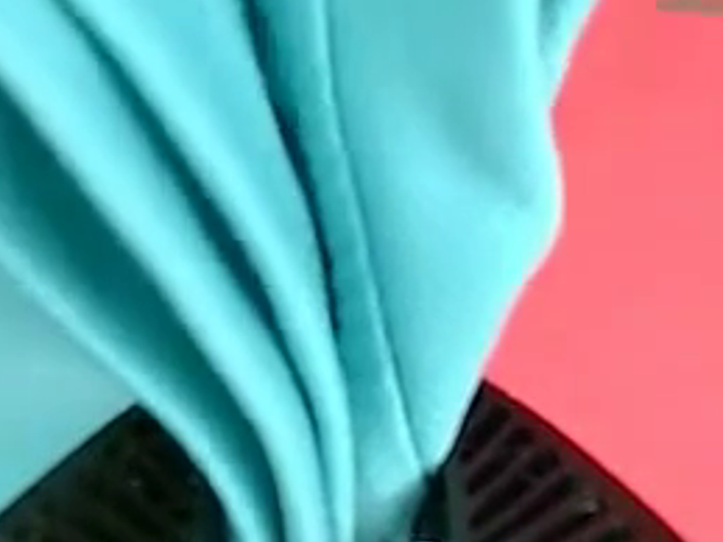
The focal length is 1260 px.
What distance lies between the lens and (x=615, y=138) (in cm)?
18.4

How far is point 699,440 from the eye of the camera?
0.199 meters

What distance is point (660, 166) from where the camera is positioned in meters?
0.186

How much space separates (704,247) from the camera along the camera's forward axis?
190mm
